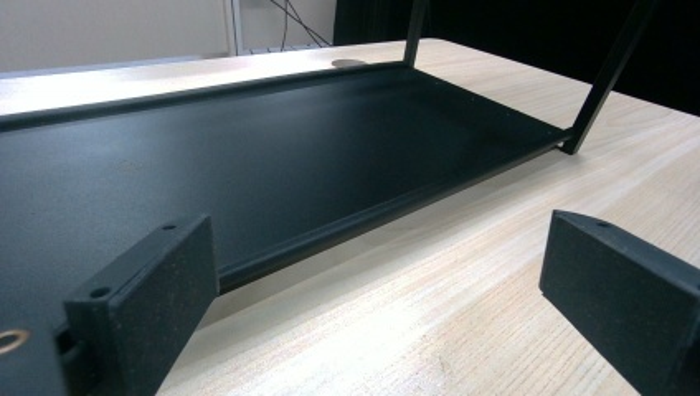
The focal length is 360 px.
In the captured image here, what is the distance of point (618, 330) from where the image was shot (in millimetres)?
68

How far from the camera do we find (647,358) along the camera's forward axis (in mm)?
62

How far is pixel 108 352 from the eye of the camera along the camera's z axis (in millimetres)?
56

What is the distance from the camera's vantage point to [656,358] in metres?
0.061

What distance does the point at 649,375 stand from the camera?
0.202ft

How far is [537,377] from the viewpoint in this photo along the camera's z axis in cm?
14.3

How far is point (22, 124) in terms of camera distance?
10.38 inches

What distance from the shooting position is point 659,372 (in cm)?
6.0
